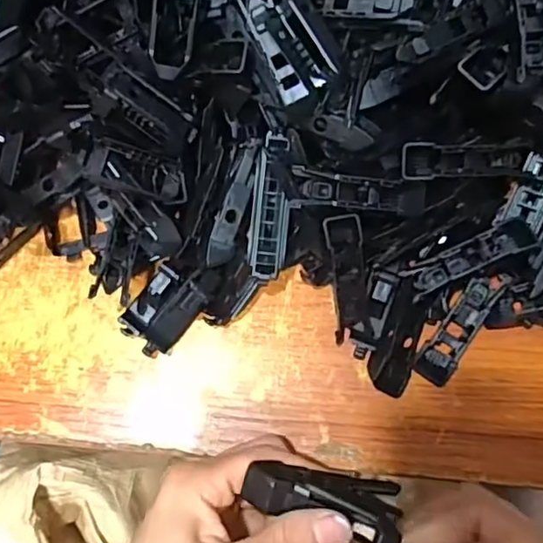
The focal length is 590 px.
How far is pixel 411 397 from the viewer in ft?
1.049

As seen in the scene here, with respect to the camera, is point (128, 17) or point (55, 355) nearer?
point (128, 17)

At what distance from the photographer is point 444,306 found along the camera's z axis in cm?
31.9

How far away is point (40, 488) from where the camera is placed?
0.409 m

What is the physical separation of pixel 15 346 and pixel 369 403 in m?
0.197

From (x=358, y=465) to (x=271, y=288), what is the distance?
0.103m

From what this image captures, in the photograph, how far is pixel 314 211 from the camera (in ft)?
1.070

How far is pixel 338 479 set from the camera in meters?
0.263

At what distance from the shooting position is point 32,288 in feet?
1.100

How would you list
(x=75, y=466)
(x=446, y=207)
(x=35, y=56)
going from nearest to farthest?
(x=35, y=56)
(x=446, y=207)
(x=75, y=466)

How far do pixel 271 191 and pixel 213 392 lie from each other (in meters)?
0.113

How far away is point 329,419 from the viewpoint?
319mm

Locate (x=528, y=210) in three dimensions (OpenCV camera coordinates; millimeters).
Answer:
(136, -33, 315)

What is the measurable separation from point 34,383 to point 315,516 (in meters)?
0.169

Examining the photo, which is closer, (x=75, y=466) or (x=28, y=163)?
(x=28, y=163)

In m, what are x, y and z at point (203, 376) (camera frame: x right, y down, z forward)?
(-0.037, 0.056, 0.324)

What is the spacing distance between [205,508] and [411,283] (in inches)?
6.10

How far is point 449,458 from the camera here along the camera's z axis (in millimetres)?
312

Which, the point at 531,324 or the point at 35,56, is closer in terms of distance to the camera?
the point at 35,56

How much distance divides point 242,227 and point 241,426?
106 mm

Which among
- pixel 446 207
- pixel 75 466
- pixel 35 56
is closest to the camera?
pixel 35 56

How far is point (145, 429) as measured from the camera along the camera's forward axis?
316 mm

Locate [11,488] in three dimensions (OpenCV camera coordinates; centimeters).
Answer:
(-17.5, 14.5, 39.9)
